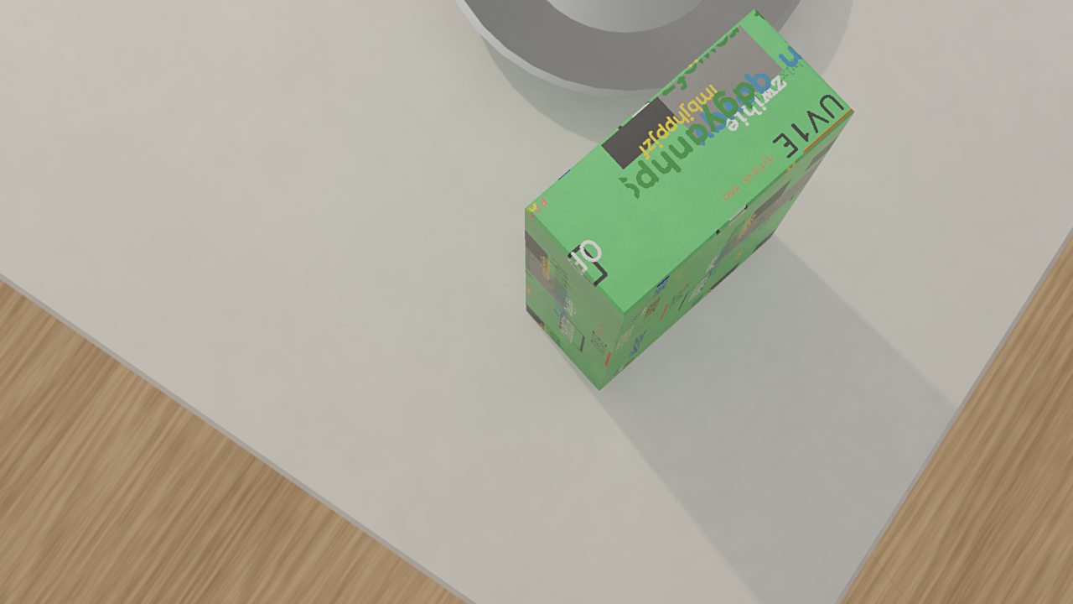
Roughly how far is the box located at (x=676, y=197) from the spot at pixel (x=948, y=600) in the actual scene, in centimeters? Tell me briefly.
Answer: My estimate is 82.4 cm.
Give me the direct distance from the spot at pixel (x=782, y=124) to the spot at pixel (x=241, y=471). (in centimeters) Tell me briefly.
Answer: That's roughly 82.4 cm.
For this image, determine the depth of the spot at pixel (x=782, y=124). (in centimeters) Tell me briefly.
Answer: Around 45.1 cm.
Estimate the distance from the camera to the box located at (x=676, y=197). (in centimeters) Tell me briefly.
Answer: Estimated at 44.7 cm.
